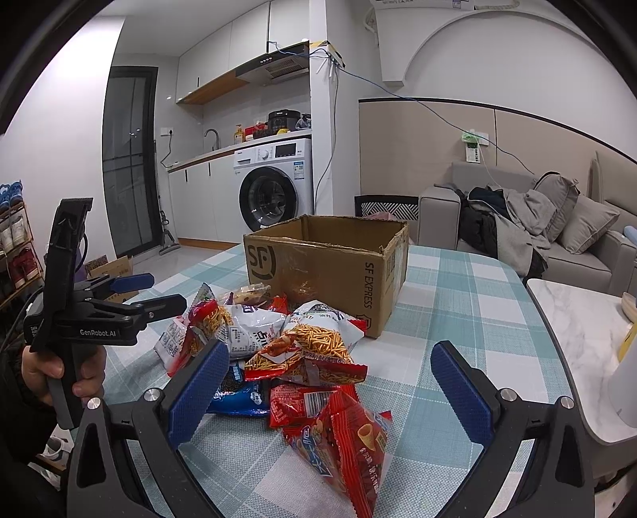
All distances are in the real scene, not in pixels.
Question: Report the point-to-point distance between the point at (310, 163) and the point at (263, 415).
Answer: 169.5 cm

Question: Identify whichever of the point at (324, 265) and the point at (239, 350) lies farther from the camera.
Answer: the point at (324, 265)

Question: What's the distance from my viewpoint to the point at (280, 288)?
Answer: 36.0 cm

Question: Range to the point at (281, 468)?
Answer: 15.3 cm

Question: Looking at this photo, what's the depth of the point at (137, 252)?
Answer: 224.8 cm

